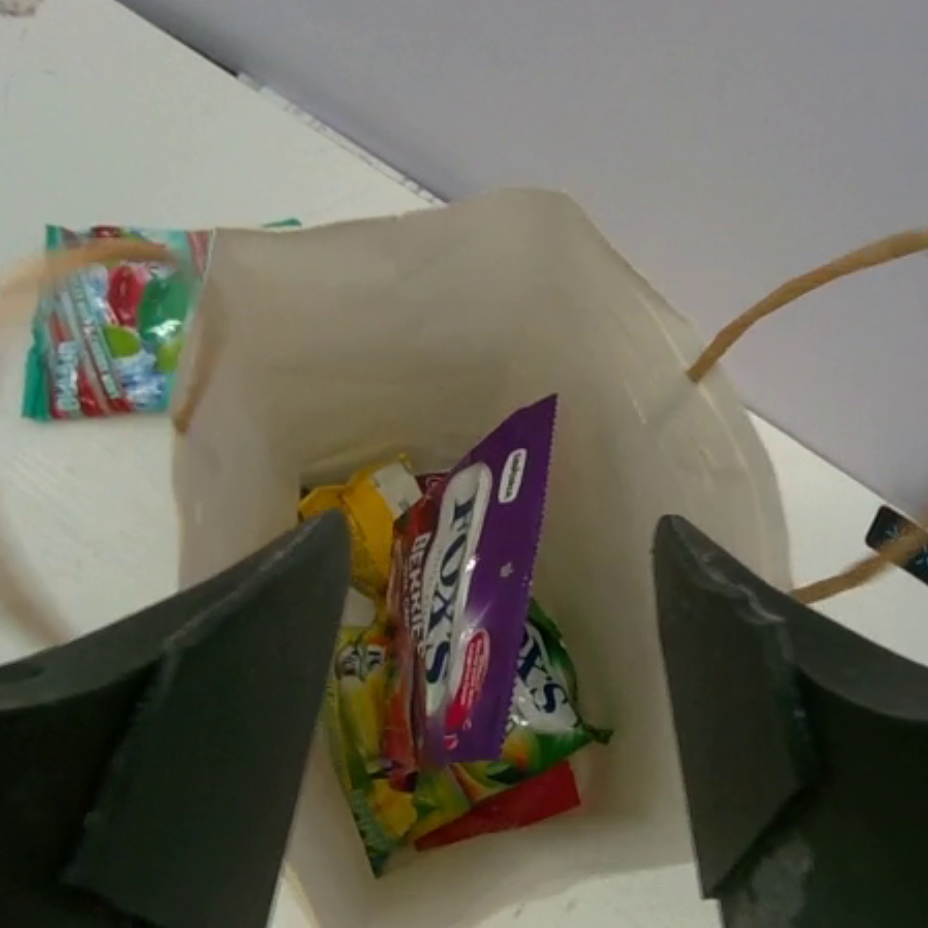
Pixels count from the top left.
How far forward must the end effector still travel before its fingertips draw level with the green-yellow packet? 0.051 meters
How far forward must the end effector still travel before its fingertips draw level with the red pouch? 0.035 meters
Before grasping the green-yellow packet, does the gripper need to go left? yes
